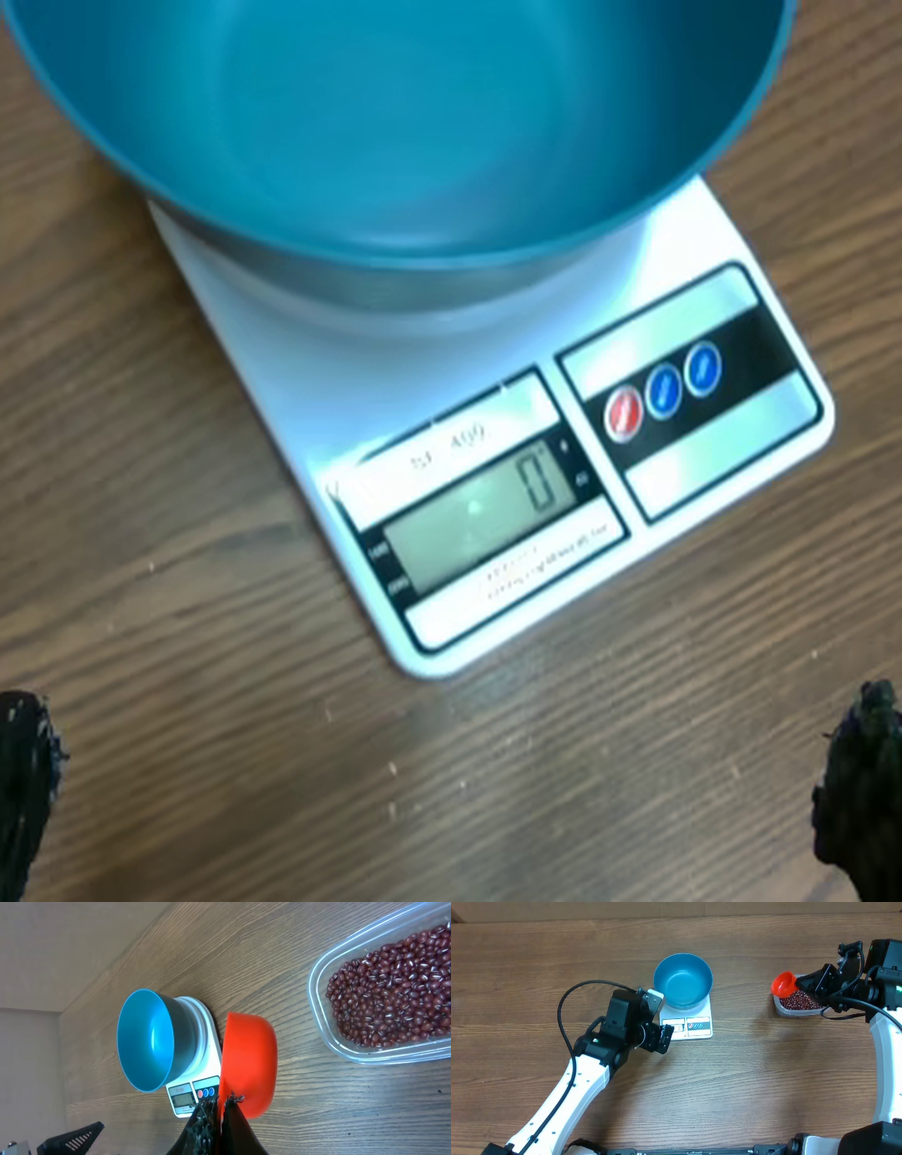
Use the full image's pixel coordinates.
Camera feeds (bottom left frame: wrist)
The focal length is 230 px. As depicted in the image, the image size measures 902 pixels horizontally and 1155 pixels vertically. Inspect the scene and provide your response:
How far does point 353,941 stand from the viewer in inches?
8.13

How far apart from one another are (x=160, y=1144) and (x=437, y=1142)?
0.476 meters

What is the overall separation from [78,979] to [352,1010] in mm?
763

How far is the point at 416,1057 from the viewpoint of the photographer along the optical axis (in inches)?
7.16

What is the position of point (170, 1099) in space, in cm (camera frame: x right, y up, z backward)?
(-10.5, -14.4, -45.5)

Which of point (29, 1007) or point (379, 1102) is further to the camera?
point (29, 1007)

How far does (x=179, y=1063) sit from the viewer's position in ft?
1.096

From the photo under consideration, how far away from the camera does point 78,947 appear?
0.565 meters

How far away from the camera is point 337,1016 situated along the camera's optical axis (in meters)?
0.240

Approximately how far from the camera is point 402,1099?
24.0 cm

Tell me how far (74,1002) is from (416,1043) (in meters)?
0.978

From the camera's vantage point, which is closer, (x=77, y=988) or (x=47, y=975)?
(x=47, y=975)

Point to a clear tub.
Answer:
(318, 979)

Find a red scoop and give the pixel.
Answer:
(246,1063)

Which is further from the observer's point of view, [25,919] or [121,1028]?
[25,919]

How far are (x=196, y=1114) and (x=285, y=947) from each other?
30.1 cm

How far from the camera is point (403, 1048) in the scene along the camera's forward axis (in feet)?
0.629

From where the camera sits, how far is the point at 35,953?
55.5 cm

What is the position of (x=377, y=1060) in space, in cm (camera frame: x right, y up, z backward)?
(13.3, -2.9, -19.7)
